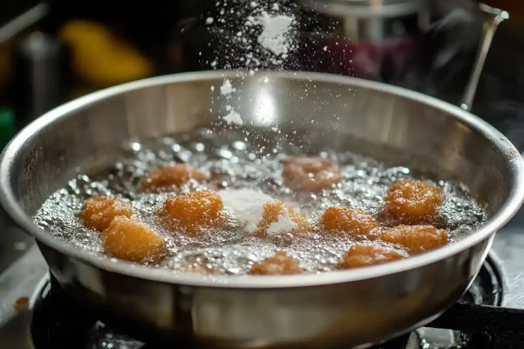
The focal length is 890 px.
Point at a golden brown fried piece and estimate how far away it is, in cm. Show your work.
Location: (416, 237)
Edges: (380, 236), (448, 239)
Size in pixels = sqrt((448 - 380)**2 + (239 - 236)**2) = 68 px
Physical size ~ 4.2 cm
Depth = focal length * physical size / size in pixels = 890 * 4.2 / 68 = 55.0 cm
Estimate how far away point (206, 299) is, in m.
0.470
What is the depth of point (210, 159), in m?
0.711
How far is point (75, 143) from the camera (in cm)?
66.9
